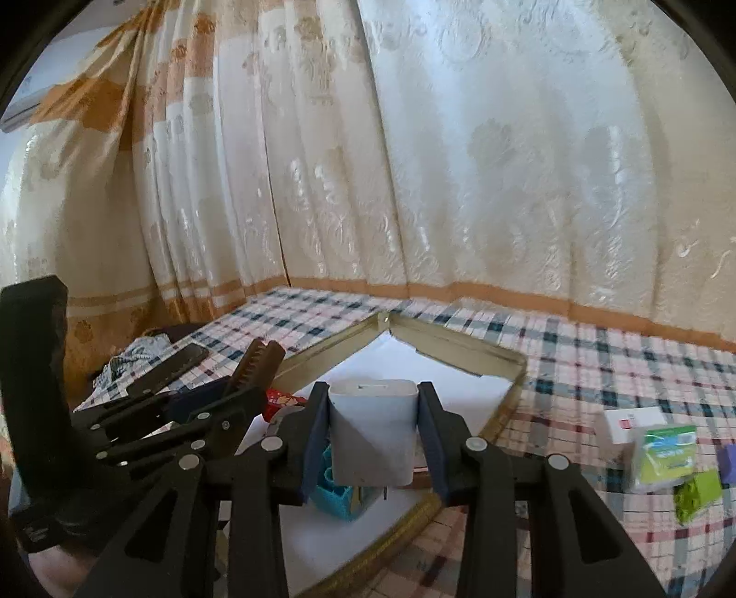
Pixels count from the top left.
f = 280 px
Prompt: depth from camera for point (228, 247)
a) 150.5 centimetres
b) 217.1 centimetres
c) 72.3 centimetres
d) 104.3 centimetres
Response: c

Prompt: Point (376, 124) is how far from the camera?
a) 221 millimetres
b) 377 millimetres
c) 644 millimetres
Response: b

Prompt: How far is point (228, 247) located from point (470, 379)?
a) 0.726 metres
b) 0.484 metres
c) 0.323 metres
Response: a

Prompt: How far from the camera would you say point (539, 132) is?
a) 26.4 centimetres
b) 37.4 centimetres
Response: a

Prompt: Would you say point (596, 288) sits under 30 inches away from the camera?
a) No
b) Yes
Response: b

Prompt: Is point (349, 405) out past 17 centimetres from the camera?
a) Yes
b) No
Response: b

